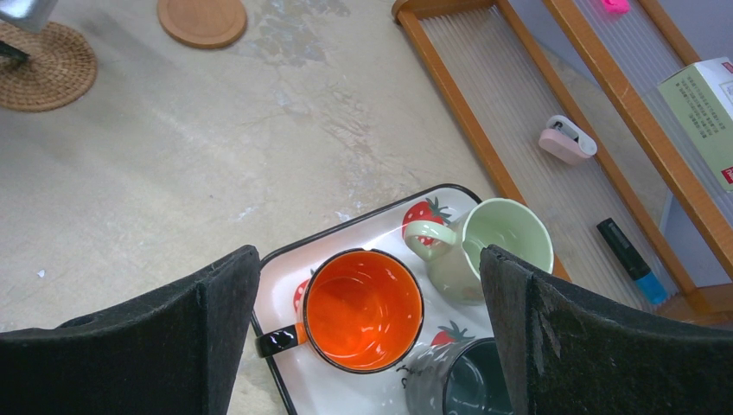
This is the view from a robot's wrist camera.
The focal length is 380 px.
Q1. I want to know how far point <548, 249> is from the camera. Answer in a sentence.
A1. The range from the camera to point <548, 249> is 12.8 inches.

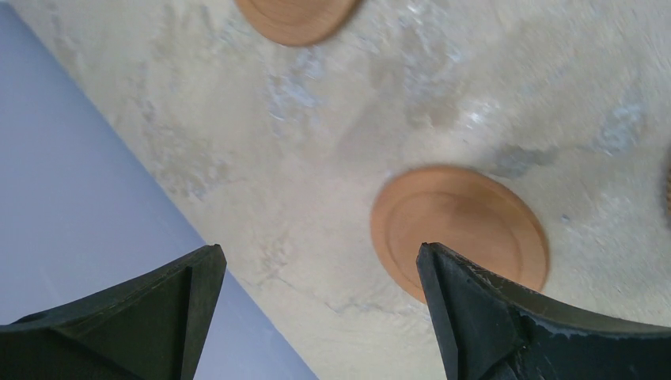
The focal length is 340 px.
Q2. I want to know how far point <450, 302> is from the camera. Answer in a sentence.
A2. The range from the camera to point <450, 302> is 4.6 inches.

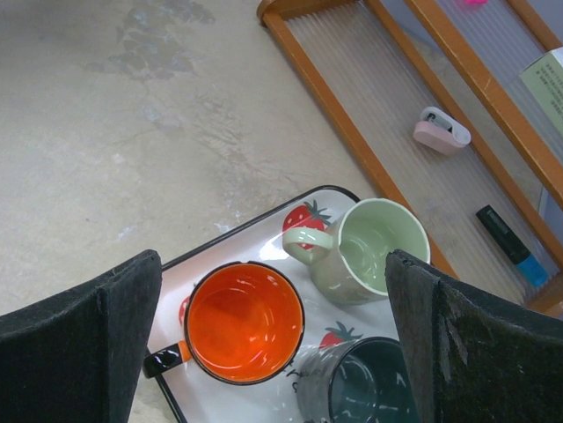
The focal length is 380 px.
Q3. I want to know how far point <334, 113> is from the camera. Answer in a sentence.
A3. The range from the camera to point <334, 113> is 17.9 inches.

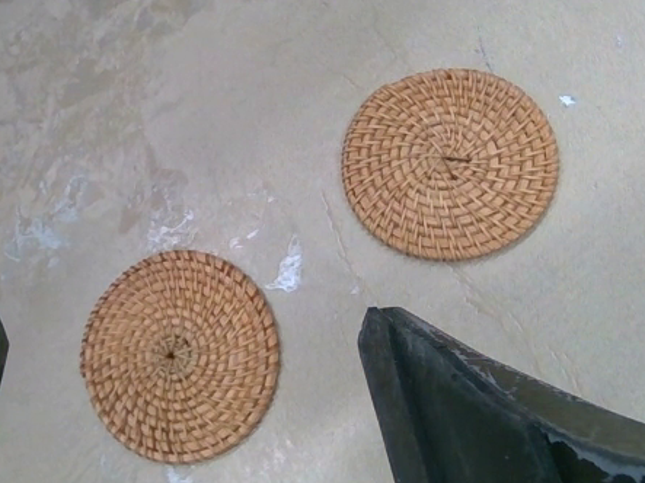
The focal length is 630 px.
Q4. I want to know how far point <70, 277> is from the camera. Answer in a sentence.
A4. The range from the camera to point <70, 277> is 13.2 inches.

